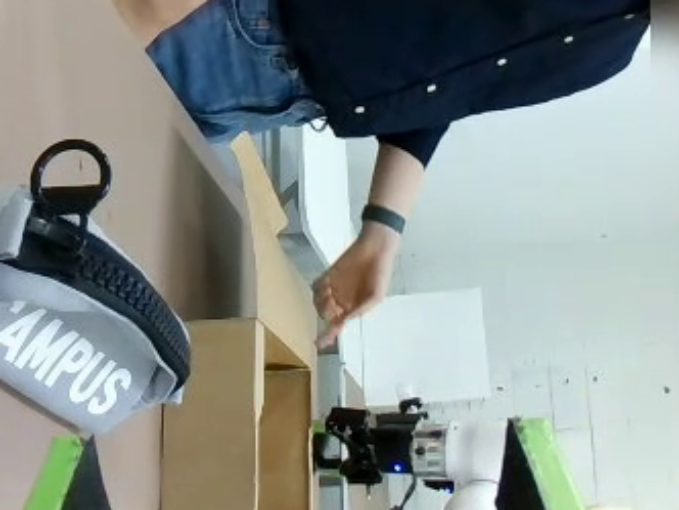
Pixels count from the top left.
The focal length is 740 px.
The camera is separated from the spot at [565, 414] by 342.1 cm.
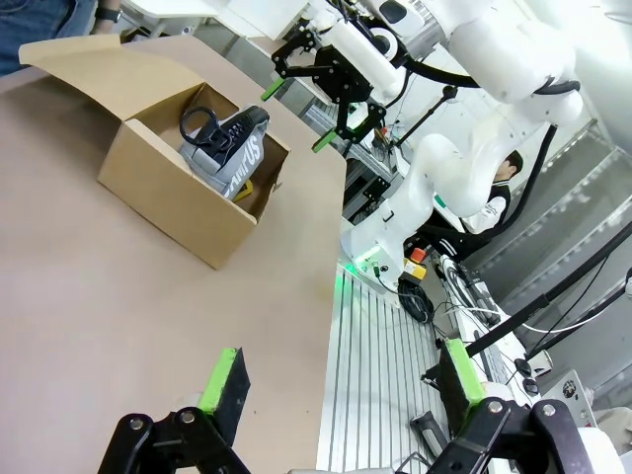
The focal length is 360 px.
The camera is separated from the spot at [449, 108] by 316.5 cm.
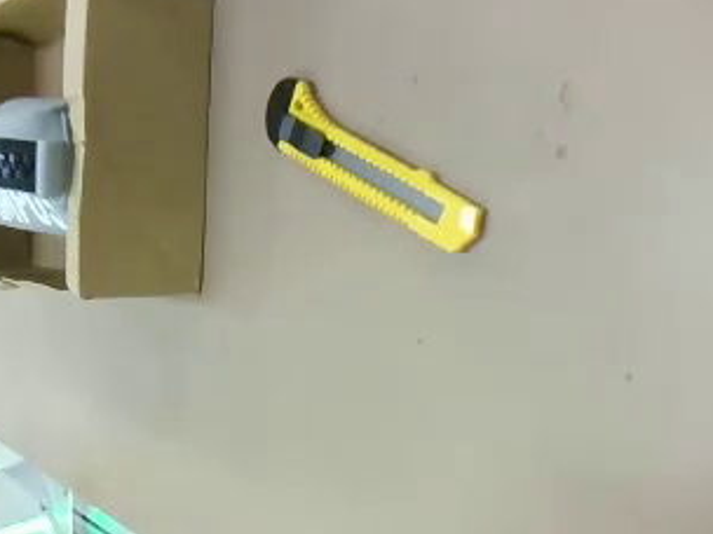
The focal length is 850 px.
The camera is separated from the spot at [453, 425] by 36.5 cm.
